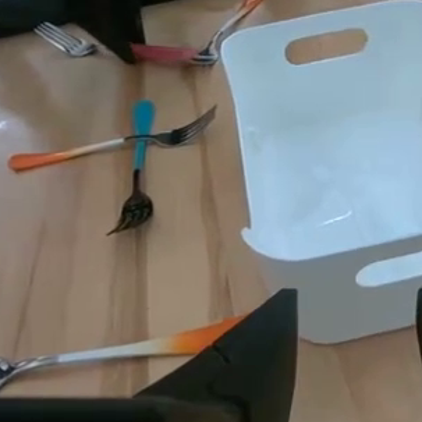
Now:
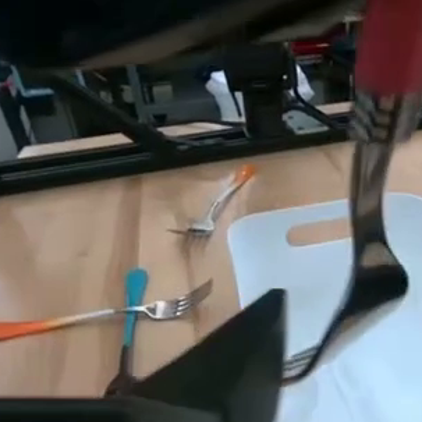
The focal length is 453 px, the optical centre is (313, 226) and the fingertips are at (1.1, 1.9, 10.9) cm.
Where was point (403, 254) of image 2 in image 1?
[410, 67]
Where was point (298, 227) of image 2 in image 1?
[298, 42]
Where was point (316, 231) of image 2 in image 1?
[318, 46]
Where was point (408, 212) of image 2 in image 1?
[416, 20]
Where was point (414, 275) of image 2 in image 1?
[421, 91]
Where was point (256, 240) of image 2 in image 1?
[253, 57]
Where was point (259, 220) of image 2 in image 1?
[253, 35]
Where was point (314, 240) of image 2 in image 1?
[316, 56]
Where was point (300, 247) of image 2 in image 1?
[301, 64]
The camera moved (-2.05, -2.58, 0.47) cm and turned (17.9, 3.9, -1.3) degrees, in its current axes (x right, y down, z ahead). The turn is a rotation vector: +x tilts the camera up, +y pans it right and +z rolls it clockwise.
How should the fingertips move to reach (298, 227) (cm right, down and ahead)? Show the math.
In image 1: (298, 42)
Lens distortion: small
Without the rotation = (298, 42) rotated by (-17.9, -3.9, 1.3) degrees = (271, 192)
Parallax in y = 192 - 227 = -35 px
Pixels from centre = 192 - 226 = -34 px
Depth = (focal length · move down - pixels from centre · move ahead) / parallax = (453 · (-2.58) - (-34) · 0.47) / (-35) = (-1168.74 - (-15.98)) / (-35) = -1152.76 / (-35) = 32.9 cm
Right of the camera = (x - centre x) · depth / focal length = (298 - 313) · 32.9 / 453 = -1.1 cm
Down from the camera = (y - centre y) · depth / focal length = (227 - 226) · 32.9 / 453 = 0.1 cm
Offset = (right, down, depth) - fingertips = (-1.1, 0.1, 32.9) - (1.1, 1.9, 10.9) = (-2.2, -1.8, 22.0) cm
Is that point where the fingertips would close? no
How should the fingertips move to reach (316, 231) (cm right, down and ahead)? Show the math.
In image 1: (318, 46)
Lens distortion: small
Without the rotation = (318, 46) rotated by (-17.9, -3.9, 1.3) degrees = (290, 196)
Parallax in y = 196 - 231 = -35 px
Pixels from centre = 196 - 226 = -30 px
Depth = (focal length · move down - pixels from centre · move ahead) / parallax = (453 · (-2.58) - (-30) · 0.47) / (-35) = (-1168.74 - (-14.1)) / (-35) = -1154.64 / (-35) = 33.0 cm
Right of the camera = (x - centre x) · depth / focal length = (316 - 313) · 33.0 / 453 = 0.2 cm
Down from the camera = (y - centre y) · depth / focal length = (231 - 226) · 33.0 / 453 = 0.4 cm
Offset = (right, down, depth) - fingertips = (0.2, 0.4, 33.0) - (1.1, 1.9, 10.9) = (-0.9, -1.5, 22.1) cm
Is that point where the fingertips would close? no
